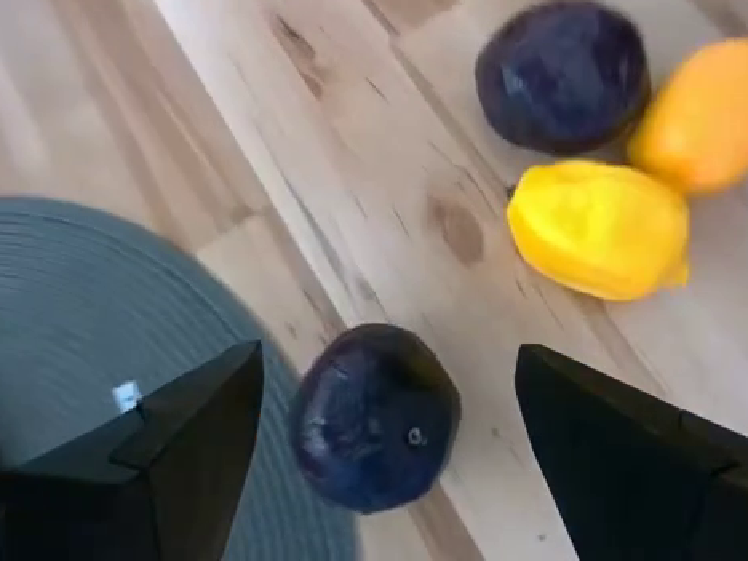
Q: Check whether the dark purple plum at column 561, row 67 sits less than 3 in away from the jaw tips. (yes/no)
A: no
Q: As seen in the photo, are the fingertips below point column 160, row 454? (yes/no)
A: no
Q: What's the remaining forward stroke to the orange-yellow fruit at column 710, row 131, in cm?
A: 10.0 cm
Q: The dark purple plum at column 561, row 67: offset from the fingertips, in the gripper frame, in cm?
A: 6.7 cm right, 6.3 cm up, 11.0 cm forward
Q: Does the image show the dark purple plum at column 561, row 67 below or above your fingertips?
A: above
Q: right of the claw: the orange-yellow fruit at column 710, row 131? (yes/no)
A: yes
